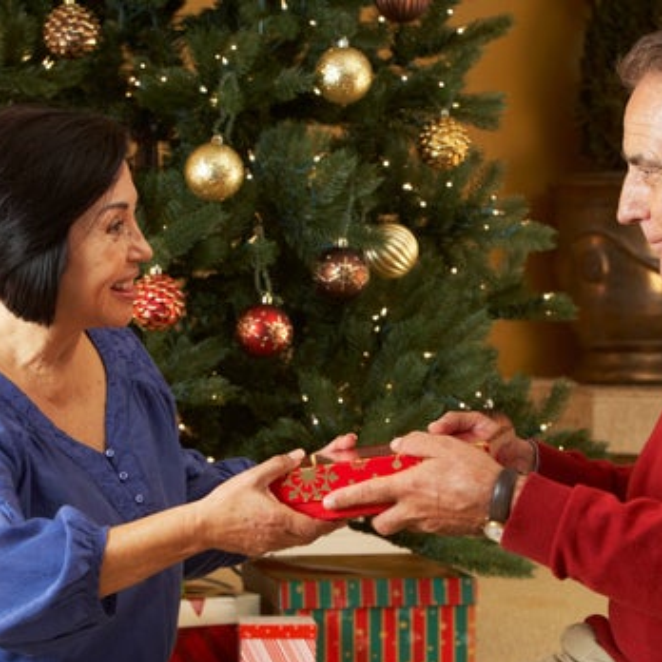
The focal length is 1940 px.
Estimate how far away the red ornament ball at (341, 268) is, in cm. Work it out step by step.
Endpoints: (312, 272), (370, 272)
Physical span ≈ 9.3 cm
Span in pixels = 370 - 312 = 58 px
Distance from the camera = focal length · physical span / span in pixels = 1940 · 9.3 / 58 = 311.1 cm
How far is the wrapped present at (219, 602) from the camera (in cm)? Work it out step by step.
Endpoints: (180, 606), (260, 600)
Physical span ≈ 12.2 cm
Span in pixels = √((260 - 180)² + (606 - 600)²) = 80 px
Distance from the camera = focal length · physical span / span in pixels = 1940 · 12.2 / 80 = 295.9 cm
